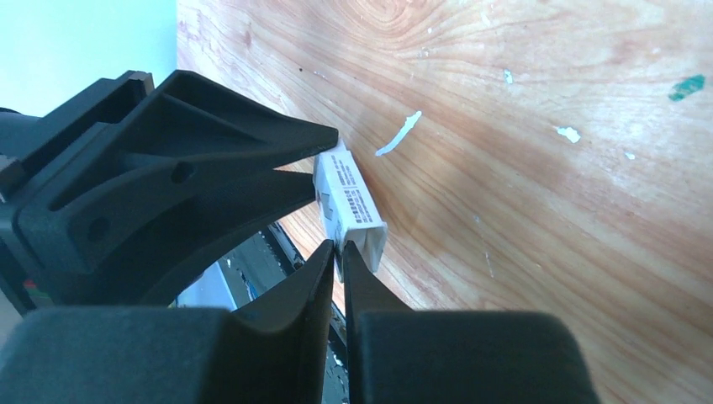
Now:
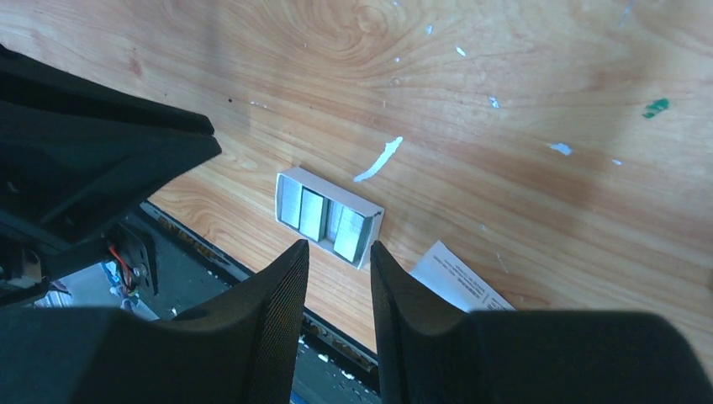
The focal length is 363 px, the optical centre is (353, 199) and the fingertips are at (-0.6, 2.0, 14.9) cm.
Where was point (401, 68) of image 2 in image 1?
[431, 39]
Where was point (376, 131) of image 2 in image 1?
[401, 104]
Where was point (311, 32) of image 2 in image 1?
[367, 4]
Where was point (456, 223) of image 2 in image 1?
[452, 211]
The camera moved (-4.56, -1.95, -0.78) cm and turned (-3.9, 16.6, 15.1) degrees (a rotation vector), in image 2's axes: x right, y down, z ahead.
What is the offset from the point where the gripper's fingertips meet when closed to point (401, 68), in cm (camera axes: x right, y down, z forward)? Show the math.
In image 1: (431, 39)
Lens distortion: small
Without the rotation = (431, 39) rotated by (3.9, -16.6, -15.1) degrees = (278, 8)
Disparity in x = 278 - 401 = -123 px
Pixels from centre = 278 - 353 = -75 px
Depth = (focal length × move right - pixels from centre × move ahead) / disparity = (363 × (-4.56) - (-75) × (-0.78)) / (-123) = (-1655.28 - 58.5) / (-123) = -1713.78 / (-123) = 13.9 cm
Right of the camera = (x - centre x) × depth / focal length = (401 - 353) × 13.9 / 363 = 1.8 cm
Down from the camera = (y - centre y) × depth / focal length = (68 - 199) × 13.9 / 363 = -5.0 cm
From the fingertips = (right, down, depth) - fingertips = (1.8, -5.0, 13.9) - (-0.6, 2.0, 14.9) = (2.4, -7.0, -1.0) cm
Would closing now pinch that exact spot? no
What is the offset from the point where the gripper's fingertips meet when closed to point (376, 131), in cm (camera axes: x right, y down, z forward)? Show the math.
In image 1: (401, 104)
Lens distortion: small
Without the rotation = (401, 104) rotated by (3.9, -16.6, -15.1) degrees = (265, 80)
Disparity in x = 265 - 376 = -111 px
Pixels from centre = 265 - 353 = -88 px
Depth = (focal length × move right - pixels from centre × move ahead) / disparity = (363 × (-4.56) - (-88) × (-0.78)) / (-111) = (-1655.28 - 68.64) / (-111) = -1723.92 / (-111) = 15.5 cm
Right of the camera = (x - centre x) × depth / focal length = (376 - 353) × 15.5 / 363 = 1.0 cm
Down from the camera = (y - centre y) × depth / focal length = (131 - 199) × 15.5 / 363 = -2.9 cm
From the fingertips = (right, down, depth) - fingertips = (1.0, -2.9, 15.5) - (-0.6, 2.0, 14.9) = (1.6, -4.9, 0.6) cm
Would closing now pinch that exact spot? no
